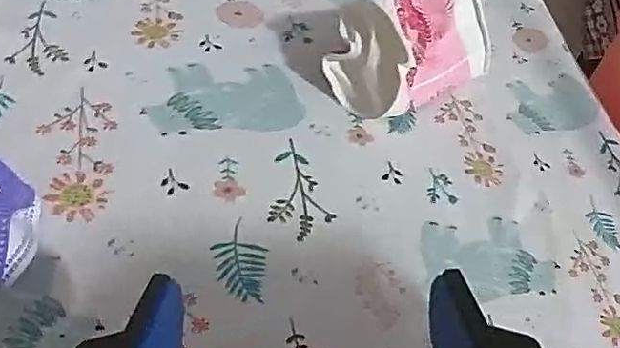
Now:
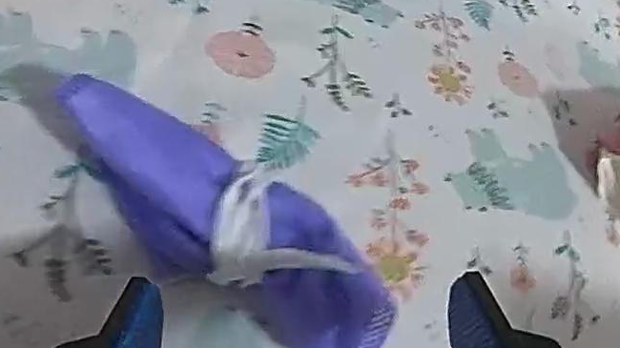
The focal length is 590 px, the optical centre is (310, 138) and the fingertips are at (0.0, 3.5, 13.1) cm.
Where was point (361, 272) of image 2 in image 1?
[7, 191]
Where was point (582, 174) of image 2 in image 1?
[316, 84]
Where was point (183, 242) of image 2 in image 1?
out of view
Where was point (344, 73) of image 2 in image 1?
[44, 46]
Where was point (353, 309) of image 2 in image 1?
out of view
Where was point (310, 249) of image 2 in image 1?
out of view
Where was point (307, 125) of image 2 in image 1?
[4, 94]
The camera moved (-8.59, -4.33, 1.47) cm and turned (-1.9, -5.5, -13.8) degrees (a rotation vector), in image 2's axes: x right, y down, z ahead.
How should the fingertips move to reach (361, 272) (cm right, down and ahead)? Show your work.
Match in image 1: (7, 191)
Lens distortion: too large to triangulate
Depth by eye ≈ 14.0 cm
Right of the camera = (x − centre x) × depth ÷ focal length = (361 − 310) × 14.0 ÷ 590 = 1.2 cm
Down from the camera = (y − centre y) × depth ÷ focal length = (272 − 138) × 14.0 ÷ 590 = 3.2 cm
From the fingertips = (right, down, depth) − fingertips = (1.2, 3.2, 14.0) − (0.0, 3.5, 13.1) = (1.2, -0.3, 0.9) cm
Would closing now pinch that exact spot? maybe
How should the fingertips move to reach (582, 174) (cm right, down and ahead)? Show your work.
Match in image 1: (316, 84)
Lens distortion: too large to triangulate
Depth by eye ≈ 23.9 cm
Right of the camera ≈ 11.9 cm
Down from the camera ≈ 1.6 cm
From the fingertips = (right, down, depth) − fingertips = (11.9, 1.6, 23.9) − (0.0, 3.5, 13.1) = (11.9, -1.9, 10.8) cm
Would closing now pinch that exact spot? no
